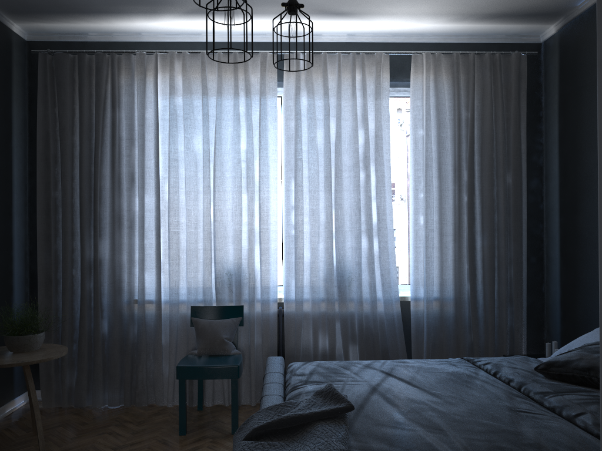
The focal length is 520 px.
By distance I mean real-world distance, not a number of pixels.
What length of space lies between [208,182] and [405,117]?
72.1 inches

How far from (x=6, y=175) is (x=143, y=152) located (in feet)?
3.38

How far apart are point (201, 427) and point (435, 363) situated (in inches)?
67.3

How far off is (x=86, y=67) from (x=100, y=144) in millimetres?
604

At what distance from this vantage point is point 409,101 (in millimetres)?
4583

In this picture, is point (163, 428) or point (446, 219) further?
point (446, 219)

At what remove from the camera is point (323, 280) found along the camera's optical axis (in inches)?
162

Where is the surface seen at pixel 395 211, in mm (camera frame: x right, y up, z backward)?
(834, 200, -4576)

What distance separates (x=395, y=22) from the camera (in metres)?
4.09

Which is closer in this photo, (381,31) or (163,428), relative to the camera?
(163,428)

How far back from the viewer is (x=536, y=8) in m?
3.85

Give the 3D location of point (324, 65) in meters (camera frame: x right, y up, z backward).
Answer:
(0.18, 1.32, -4.09)

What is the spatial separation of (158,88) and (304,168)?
1309 millimetres

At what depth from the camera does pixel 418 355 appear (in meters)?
4.15

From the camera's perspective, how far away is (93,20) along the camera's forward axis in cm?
401

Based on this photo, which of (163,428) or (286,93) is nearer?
(163,428)

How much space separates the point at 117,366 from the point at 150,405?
1.33 feet

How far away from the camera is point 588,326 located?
378cm

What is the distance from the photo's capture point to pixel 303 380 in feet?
8.78

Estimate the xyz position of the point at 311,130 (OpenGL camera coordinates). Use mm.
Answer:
(81, 814, -4083)

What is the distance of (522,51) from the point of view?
4.17 meters

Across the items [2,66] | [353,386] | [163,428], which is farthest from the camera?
[2,66]

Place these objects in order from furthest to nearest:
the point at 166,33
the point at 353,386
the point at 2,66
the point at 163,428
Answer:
the point at 166,33 → the point at 2,66 → the point at 163,428 → the point at 353,386
